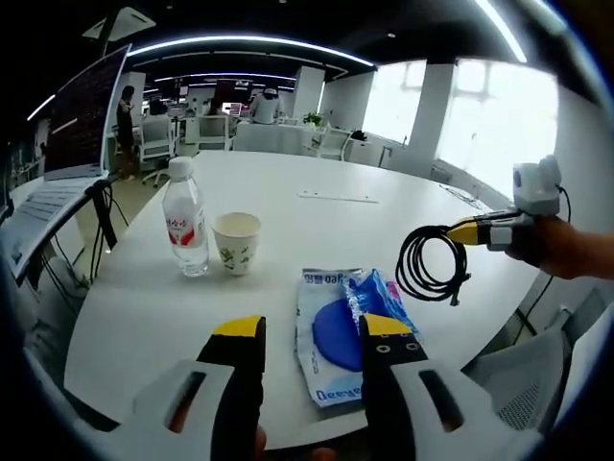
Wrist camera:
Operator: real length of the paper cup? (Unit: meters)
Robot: 0.094 m
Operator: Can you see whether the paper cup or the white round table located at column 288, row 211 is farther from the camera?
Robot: the white round table
